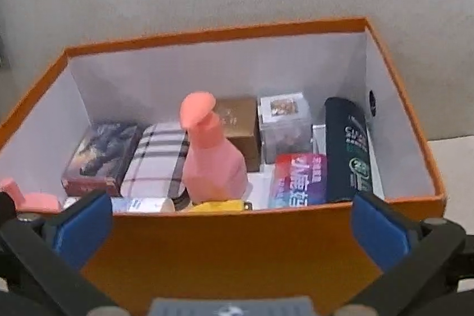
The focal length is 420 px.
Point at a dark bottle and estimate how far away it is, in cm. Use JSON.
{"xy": [347, 150], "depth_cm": 34.0}
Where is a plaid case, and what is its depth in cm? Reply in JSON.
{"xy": [156, 158], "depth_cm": 38.2}
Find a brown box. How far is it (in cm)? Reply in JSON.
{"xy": [241, 125], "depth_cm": 36.8}
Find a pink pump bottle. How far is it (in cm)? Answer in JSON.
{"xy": [210, 153], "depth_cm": 32.0}
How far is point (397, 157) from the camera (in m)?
0.275
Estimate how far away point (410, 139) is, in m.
0.239
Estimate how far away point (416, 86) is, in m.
0.385
